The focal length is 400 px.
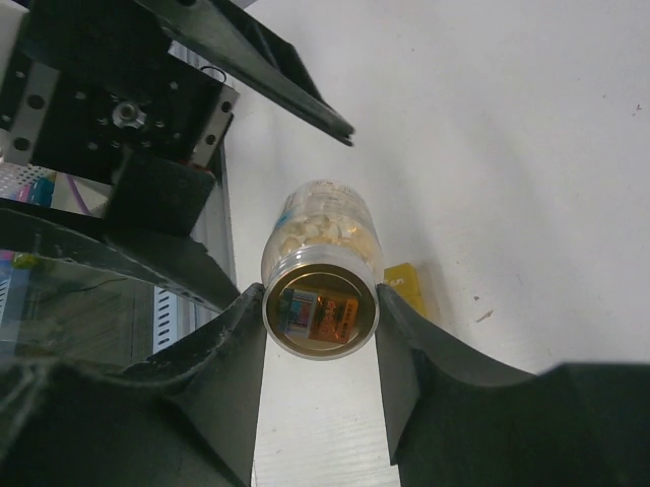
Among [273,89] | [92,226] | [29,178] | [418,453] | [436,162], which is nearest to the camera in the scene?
[418,453]

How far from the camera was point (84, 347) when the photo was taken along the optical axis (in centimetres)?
54.1

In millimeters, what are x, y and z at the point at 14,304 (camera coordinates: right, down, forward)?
(-515, 97, 646)

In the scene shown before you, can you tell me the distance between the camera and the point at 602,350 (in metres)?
0.275

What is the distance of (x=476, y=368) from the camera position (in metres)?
0.072

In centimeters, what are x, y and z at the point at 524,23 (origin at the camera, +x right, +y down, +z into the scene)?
(20.6, -23.2, 40.7)

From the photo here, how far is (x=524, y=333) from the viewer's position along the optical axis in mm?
300

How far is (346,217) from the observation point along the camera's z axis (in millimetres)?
155

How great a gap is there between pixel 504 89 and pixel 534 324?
232mm

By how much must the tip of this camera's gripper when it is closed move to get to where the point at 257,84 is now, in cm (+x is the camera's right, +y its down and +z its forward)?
(-2.6, -8.1, 0.5)

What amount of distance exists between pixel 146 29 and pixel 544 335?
31.6 cm

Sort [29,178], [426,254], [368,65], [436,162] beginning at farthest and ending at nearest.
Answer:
[29,178] > [368,65] > [436,162] > [426,254]

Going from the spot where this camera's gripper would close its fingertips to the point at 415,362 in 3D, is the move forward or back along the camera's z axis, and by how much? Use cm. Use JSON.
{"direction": "back", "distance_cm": 6.7}

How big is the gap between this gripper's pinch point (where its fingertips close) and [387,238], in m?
0.241

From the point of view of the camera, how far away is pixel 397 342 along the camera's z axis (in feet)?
0.336

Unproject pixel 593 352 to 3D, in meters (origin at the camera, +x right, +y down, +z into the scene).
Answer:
(0.189, 0.075, 0.277)

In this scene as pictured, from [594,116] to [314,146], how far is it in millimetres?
280

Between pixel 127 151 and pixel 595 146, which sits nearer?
pixel 127 151

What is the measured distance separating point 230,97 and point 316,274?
5.26 inches

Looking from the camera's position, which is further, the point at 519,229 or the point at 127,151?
the point at 519,229

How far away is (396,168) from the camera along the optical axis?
40.7cm

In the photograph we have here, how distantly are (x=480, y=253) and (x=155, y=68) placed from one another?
277mm

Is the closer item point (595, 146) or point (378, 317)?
point (378, 317)

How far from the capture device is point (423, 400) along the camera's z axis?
3.05 inches

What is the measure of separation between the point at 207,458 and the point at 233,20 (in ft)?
0.593

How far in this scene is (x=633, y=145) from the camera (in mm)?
317

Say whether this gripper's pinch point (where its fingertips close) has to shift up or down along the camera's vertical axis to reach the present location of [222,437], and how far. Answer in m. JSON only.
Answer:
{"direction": "down", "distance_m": 0.022}
